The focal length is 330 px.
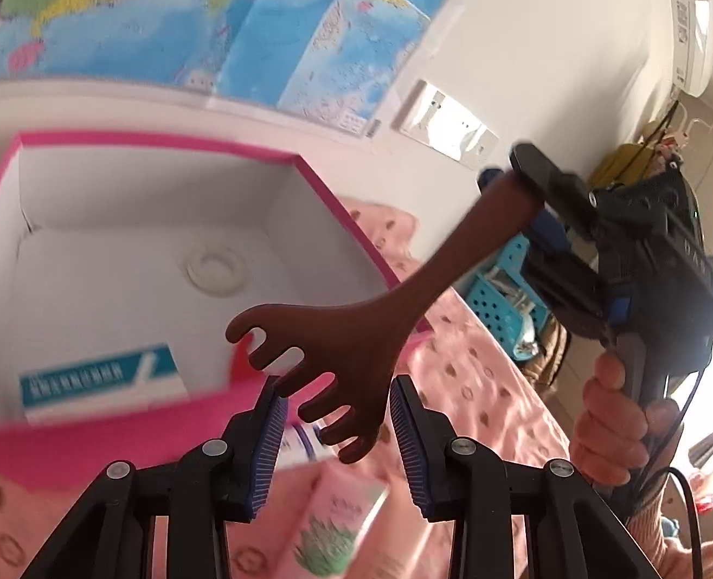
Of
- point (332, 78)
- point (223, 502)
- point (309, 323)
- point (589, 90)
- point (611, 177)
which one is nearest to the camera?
point (223, 502)

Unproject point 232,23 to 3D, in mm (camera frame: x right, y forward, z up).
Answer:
(-108, 217, 245)

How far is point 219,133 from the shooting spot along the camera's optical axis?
301 millimetres

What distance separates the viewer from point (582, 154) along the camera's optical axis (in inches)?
32.42

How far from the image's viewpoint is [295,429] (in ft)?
0.750

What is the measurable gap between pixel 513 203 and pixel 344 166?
0.351 metres

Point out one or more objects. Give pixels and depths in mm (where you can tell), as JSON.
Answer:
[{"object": "white tape ring", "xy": [217, 270]}, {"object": "blue-and-white carton", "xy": [101, 378], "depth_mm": 162}, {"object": "pink patterned cloth", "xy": [475, 405], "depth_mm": 369}, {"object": "pink tube", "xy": [328, 540], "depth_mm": 163}]

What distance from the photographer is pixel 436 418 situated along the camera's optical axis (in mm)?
89

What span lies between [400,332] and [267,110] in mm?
301

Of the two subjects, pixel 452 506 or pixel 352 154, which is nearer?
pixel 452 506

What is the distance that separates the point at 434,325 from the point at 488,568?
16.46 inches

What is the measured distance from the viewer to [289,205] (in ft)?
1.149

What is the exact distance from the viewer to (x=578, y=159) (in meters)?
0.830

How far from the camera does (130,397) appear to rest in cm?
16.7

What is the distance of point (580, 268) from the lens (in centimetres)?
15.9

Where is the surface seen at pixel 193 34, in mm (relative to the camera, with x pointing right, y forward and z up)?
(-141, 206, 229)

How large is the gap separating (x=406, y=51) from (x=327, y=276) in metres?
0.296

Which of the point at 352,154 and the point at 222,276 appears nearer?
the point at 222,276
